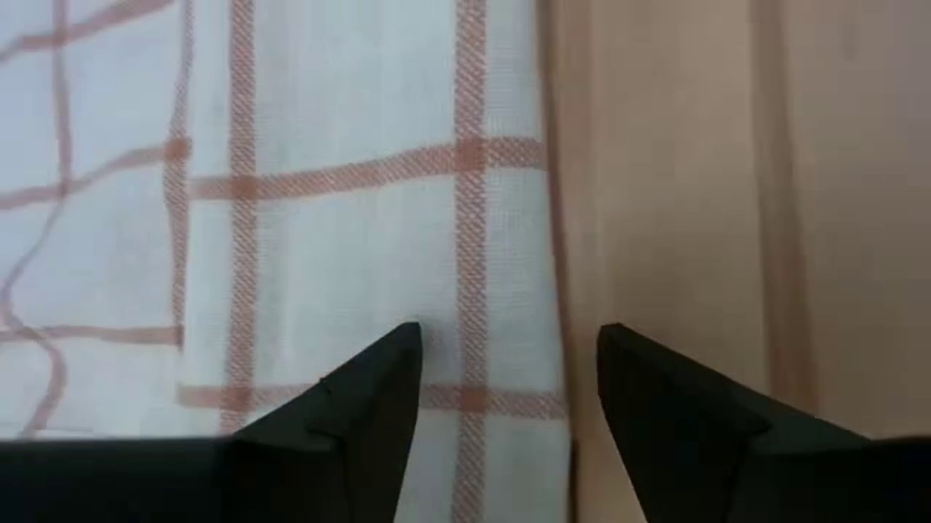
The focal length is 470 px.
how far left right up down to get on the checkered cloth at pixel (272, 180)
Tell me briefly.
Approximately 6.4cm left and 3.4cm up.
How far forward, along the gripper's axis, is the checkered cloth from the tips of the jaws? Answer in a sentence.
The checkered cloth is 3.2cm ahead.
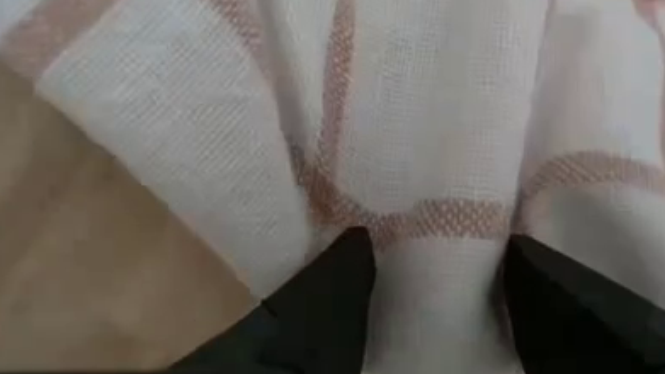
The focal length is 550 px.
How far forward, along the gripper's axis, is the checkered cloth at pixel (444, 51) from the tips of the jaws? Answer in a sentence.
The checkered cloth is 0.7cm ahead.
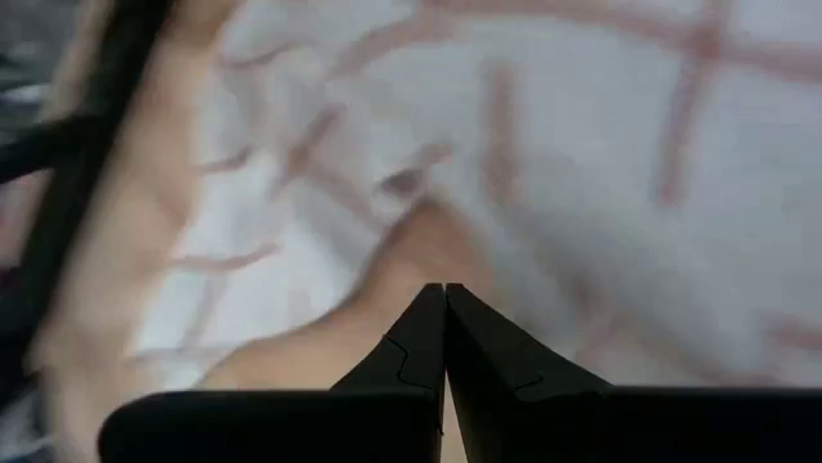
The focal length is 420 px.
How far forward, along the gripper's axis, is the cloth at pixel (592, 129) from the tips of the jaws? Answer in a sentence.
The cloth at pixel (592, 129) is 5.5cm ahead.
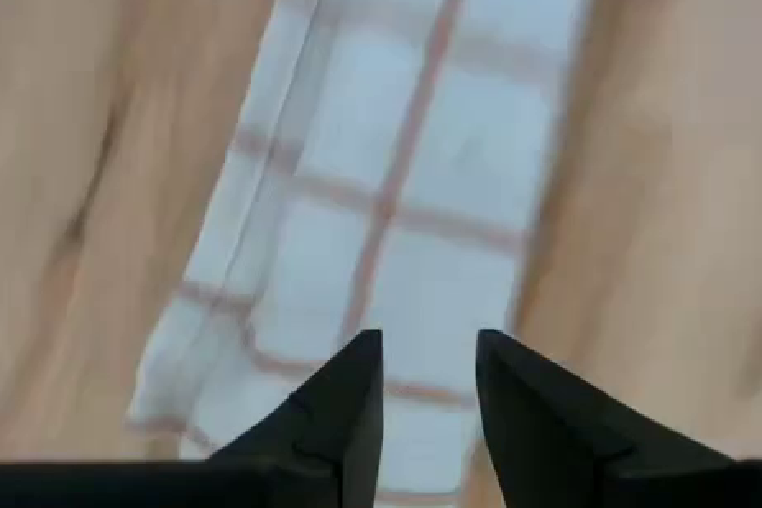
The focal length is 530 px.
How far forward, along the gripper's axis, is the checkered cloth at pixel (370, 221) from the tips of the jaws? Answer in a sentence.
The checkered cloth is 11.8cm ahead.
